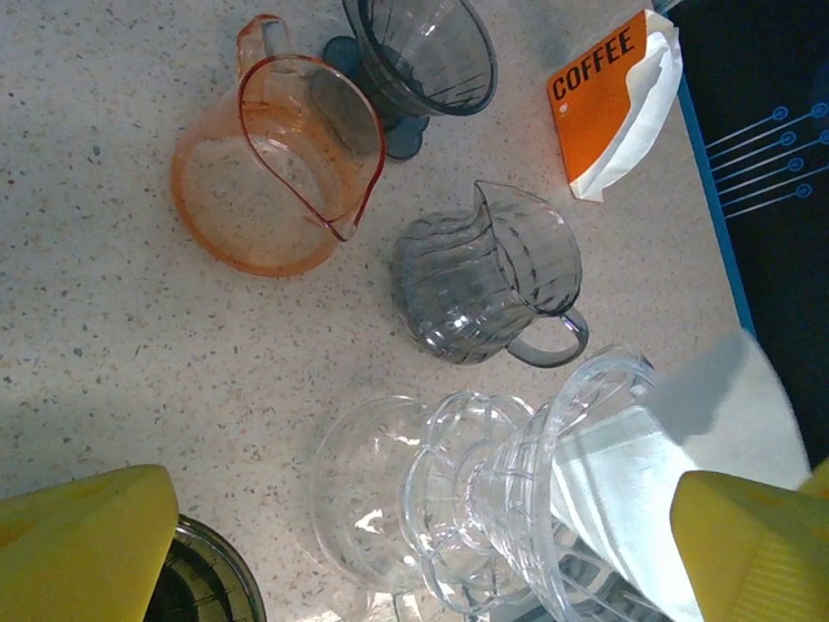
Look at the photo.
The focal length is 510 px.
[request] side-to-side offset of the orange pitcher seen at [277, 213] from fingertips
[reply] Something like 8.9 cm left.
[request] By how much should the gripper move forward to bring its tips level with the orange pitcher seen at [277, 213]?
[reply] Looks like 23.4 cm.
